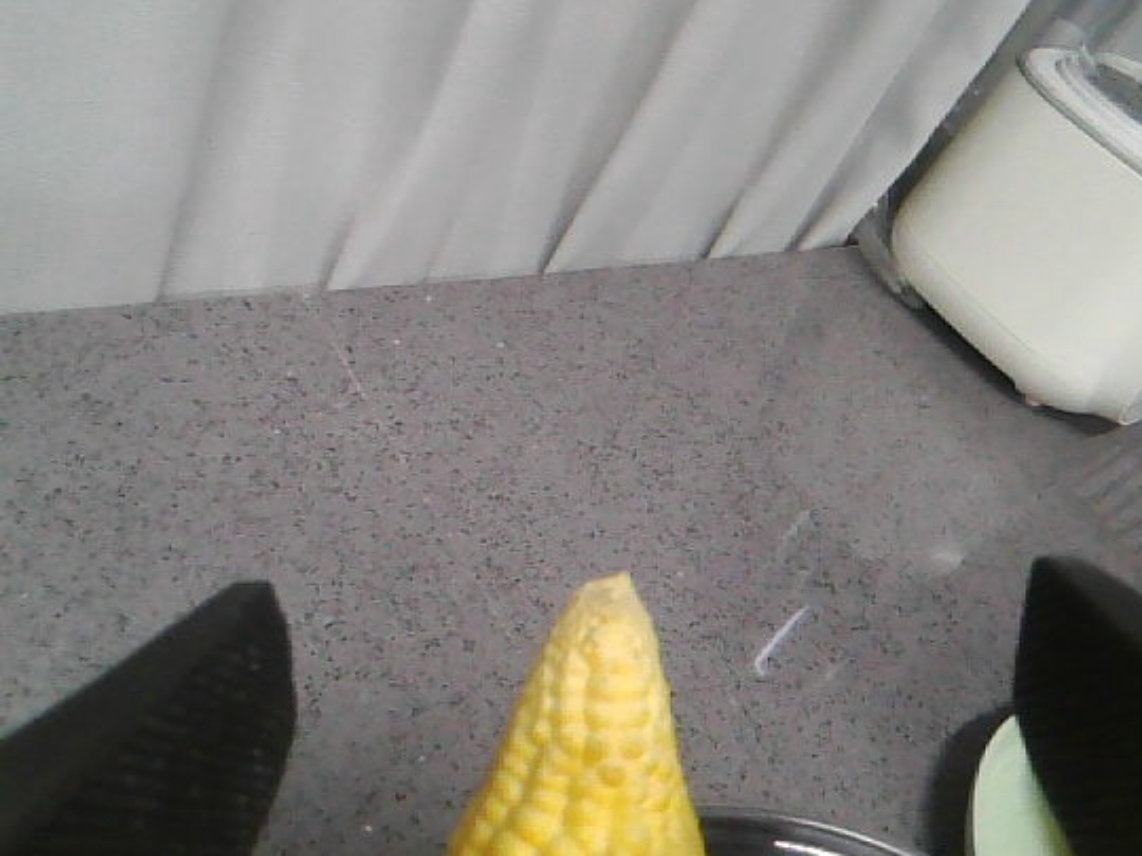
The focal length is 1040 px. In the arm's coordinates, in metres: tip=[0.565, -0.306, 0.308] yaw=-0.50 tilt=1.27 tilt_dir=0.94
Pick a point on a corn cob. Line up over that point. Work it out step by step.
Corn cob: at (580, 831)
Spot straight below the gripper: (543, 776)
Gap right in the image ≈ 0.006 m
Gap up in the image ≈ -0.006 m
Image right, in the arm's axes = (cos(yaw), sin(yaw)) = (cos(-0.50), sin(-0.50)) = (0.878, -0.479)
Image up, in the arm's axes = (-sin(yaw), cos(yaw)) = (0.479, 0.878)
Move = gap right × image right + gap up × image up = 0.006 × (0.878, -0.479) + (-0.006) × (0.479, 0.878) = (0.002, -0.008) m
Target = tip + move = (0.565, -0.306) + (0.002, -0.008) = (0.567, -0.314) m
Distance to move = √(0.002² + (-0.008)²) = 0.008 m
Lined up before moving (within 0.02 m)? 0.008 < 0.02, so yes
